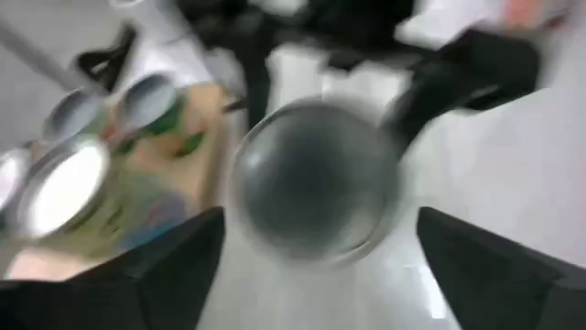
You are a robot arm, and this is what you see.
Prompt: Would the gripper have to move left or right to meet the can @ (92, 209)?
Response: Left

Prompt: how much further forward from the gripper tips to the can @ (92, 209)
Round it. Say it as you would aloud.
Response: Six centimetres

